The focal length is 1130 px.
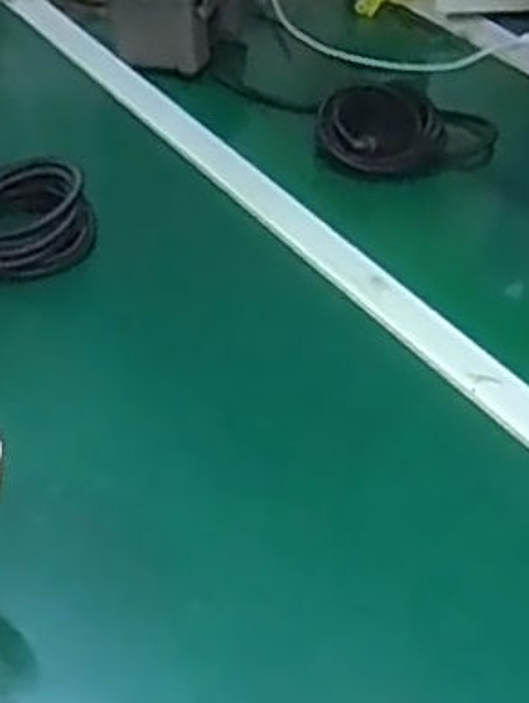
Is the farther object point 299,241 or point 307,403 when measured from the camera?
point 299,241

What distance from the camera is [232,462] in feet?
2.238

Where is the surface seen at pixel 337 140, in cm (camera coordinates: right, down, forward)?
(6.5, -18.4, 100.2)

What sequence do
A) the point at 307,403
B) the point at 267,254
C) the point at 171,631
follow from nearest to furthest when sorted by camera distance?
the point at 171,631 < the point at 307,403 < the point at 267,254

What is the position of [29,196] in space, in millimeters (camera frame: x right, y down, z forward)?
(-175, -115, 862)

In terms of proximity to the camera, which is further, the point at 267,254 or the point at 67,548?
the point at 267,254

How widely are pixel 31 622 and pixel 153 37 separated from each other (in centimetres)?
66.1

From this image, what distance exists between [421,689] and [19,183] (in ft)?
1.642

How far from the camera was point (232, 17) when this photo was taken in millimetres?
1172

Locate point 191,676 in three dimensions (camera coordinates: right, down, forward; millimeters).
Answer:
(-38, 167, 574)

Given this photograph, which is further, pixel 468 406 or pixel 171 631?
pixel 468 406

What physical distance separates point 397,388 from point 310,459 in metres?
0.092

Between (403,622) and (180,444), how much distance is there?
7.22 inches

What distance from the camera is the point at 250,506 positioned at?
65.4 centimetres

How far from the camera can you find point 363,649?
580 millimetres

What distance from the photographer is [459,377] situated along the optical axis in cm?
76.1

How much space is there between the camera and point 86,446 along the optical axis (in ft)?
2.269

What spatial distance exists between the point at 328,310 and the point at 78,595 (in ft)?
0.990

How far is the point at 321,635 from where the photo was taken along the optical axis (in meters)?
0.588

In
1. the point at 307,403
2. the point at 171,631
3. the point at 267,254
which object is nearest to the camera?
the point at 171,631

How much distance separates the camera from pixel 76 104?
3.894ft

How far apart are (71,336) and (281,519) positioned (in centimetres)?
22.8

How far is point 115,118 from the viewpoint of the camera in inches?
44.91
